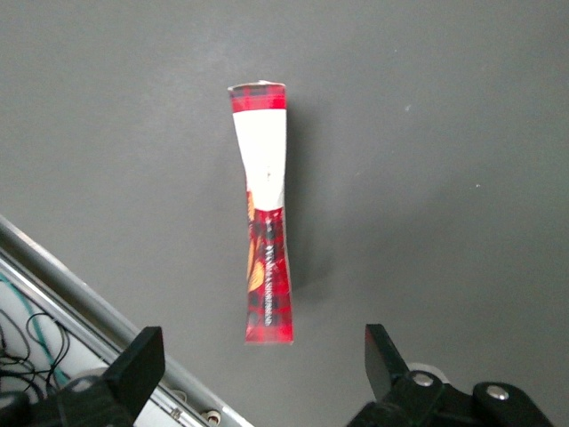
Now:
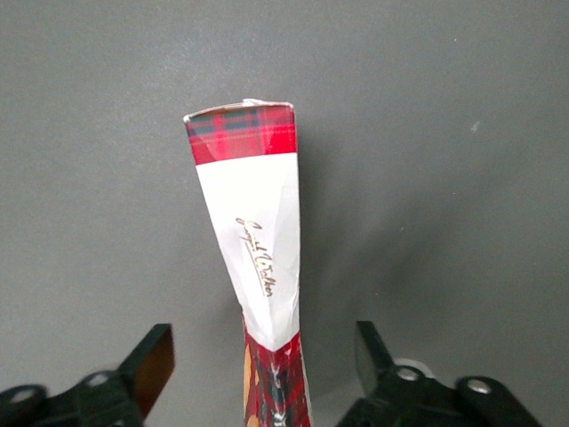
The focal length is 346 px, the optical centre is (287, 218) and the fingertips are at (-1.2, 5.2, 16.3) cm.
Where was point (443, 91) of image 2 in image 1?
[387, 83]
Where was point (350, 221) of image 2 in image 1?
[325, 166]
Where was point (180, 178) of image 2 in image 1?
[214, 131]
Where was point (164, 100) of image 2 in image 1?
[206, 79]
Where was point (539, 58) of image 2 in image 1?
[449, 65]
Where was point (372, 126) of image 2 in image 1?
[340, 103]
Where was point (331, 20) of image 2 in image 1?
[316, 33]
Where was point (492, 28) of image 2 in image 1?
[419, 44]
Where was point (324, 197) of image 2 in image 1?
[307, 149]
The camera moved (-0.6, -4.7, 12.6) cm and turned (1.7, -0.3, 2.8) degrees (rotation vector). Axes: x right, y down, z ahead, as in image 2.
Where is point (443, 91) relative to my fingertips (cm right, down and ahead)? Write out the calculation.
Match in image 1: (387, 83)
Lens distortion: small
Corrected for the turn = (387, 83) rotated by (-1.7, 0.3, -2.8) degrees = (381, 90)
Disparity in x = 381 - 443 = -62 px
Pixels from centre = 381 - 287 = 94 px
Depth = (focal length · move right - pixels from centre · move ahead) / disparity = (346 · (-0.6) - 94 · 12.6) / (-62) = (-207.6 - 1184.4) / (-62) = -1392 / (-62) = 22.5 cm
Right of the camera = (x - centre x) · depth / focal length = (443 - 287) · 22.5 / 346 = 10.1 cm
Down from the camera = (y - centre y) · depth / focal length = (91 - 218) · 22.5 / 346 = -8.3 cm
From the fingertips = (right, down, depth) - fingertips = (10.1, -8.3, 22.5) - (-1.2, 5.2, 16.3) = (11.3, -13.5, 6.2) cm
Would the fingertips close on that exact spot? no
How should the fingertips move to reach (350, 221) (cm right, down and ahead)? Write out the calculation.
Match in image 1: (325, 166)
Lens distortion: small
Corrected for the turn = (325, 166) rotated by (-1.7, 0.3, -2.8) degrees = (324, 175)
Disparity in y = 175 - 221 = -46 px
Pixels from centre = 175 - 218 = -43 px
Depth = (focal length · move down - pixels from centre · move ahead) / disparity = (346 · (-4.7) - (-43) · 12.6) / (-46) = (-1626.2 - (-541.8)) / (-46) = -1084.4 / (-46) = 23.6 cm
Right of the camera = (x - centre x) · depth / focal length = (350 - 287) · 23.6 / 346 = 4.3 cm
Down from the camera = (y - centre y) · depth / focal length = (221 - 218) · 23.6 / 346 = 0.2 cm
From the fingertips = (right, down, depth) - fingertips = (4.3, 0.2, 23.6) - (-1.2, 5.2, 16.3) = (5.5, -5.0, 7.3) cm
Would the fingertips close on that exact spot? no
